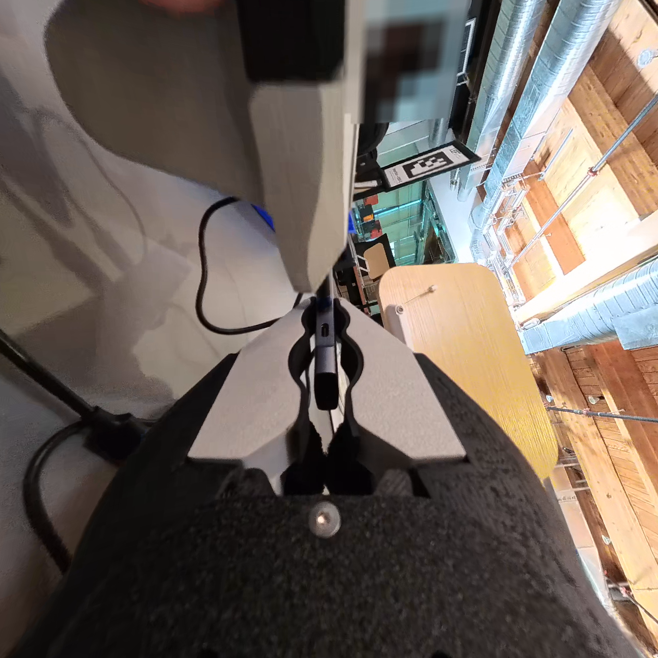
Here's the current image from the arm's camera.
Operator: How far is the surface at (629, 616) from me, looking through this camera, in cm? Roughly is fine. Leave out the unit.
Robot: 413
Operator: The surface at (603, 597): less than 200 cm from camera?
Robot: no
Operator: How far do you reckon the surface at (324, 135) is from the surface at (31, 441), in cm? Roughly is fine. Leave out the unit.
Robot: 11
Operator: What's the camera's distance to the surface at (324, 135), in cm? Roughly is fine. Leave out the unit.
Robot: 5
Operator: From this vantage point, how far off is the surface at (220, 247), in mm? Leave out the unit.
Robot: 219
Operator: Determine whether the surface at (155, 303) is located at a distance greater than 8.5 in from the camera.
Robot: no
